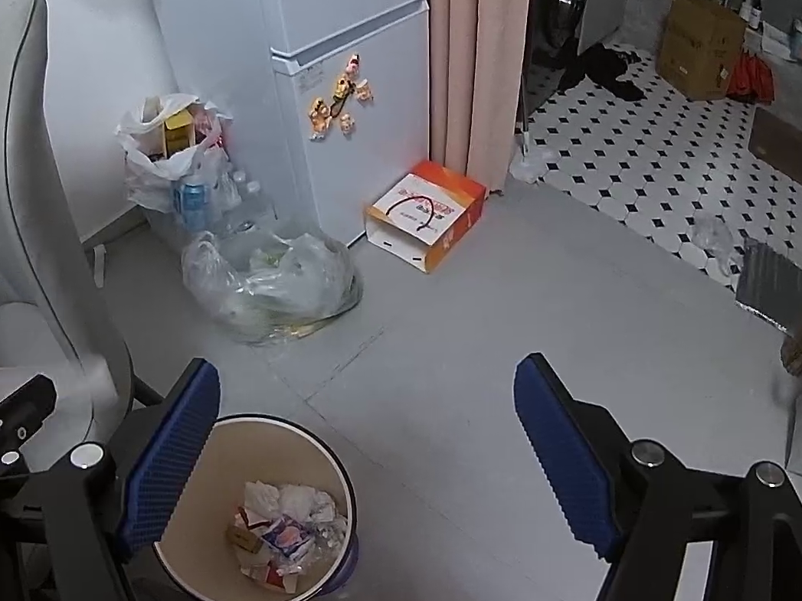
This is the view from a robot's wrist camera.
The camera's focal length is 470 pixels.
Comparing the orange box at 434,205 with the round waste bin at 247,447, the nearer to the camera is the round waste bin.
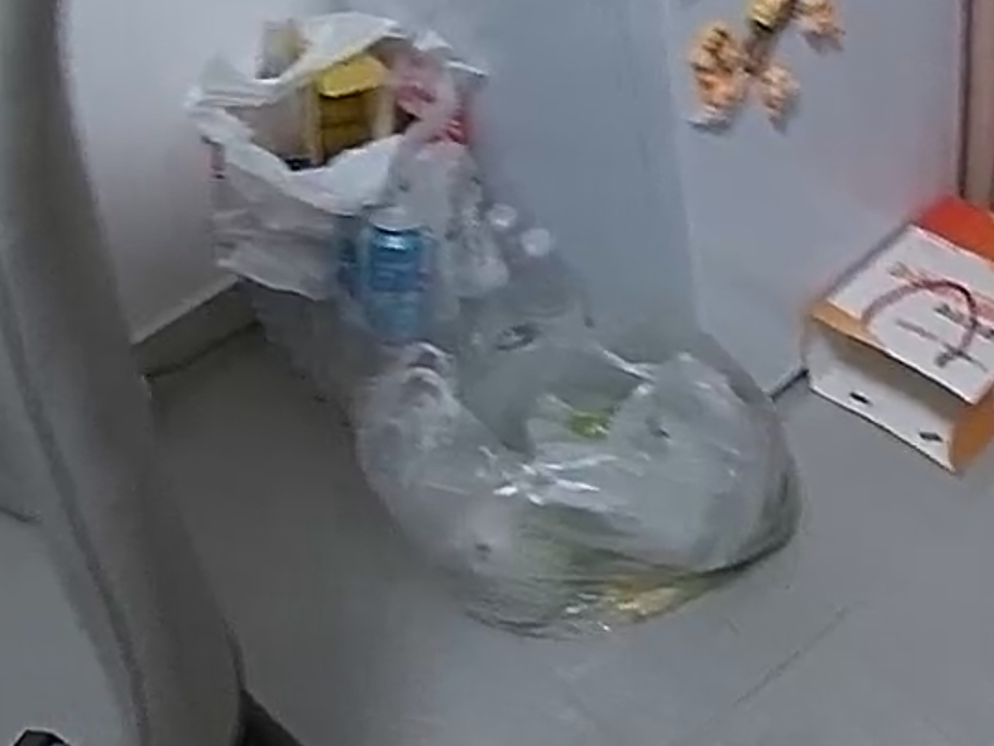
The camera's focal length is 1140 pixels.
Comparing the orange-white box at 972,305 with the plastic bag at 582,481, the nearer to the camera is the plastic bag.
